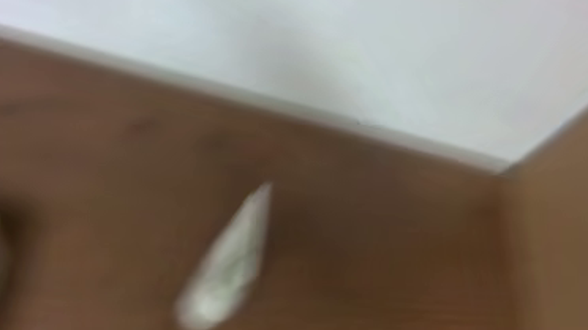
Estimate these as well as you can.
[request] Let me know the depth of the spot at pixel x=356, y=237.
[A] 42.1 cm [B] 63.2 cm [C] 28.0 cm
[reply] B
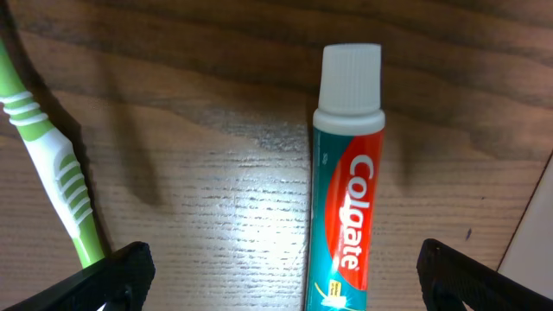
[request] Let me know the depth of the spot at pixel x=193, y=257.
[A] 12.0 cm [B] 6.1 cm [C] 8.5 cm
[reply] A
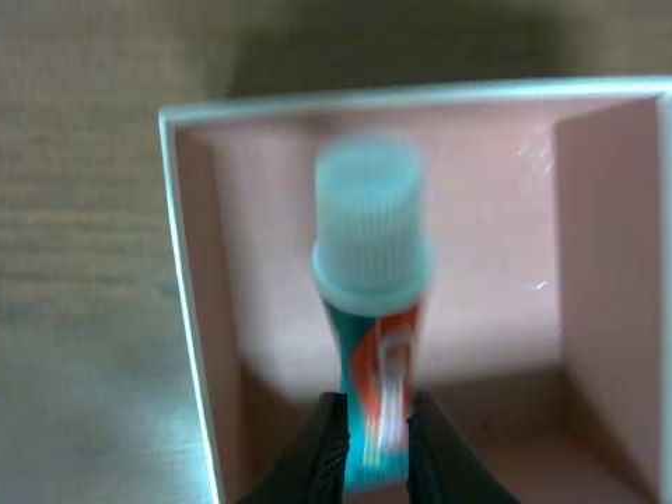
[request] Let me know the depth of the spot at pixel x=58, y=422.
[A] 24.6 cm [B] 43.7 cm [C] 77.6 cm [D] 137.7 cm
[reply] A
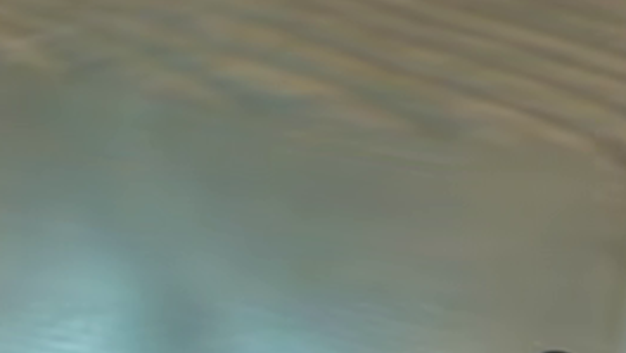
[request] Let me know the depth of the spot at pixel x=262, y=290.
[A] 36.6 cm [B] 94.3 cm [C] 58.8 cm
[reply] A
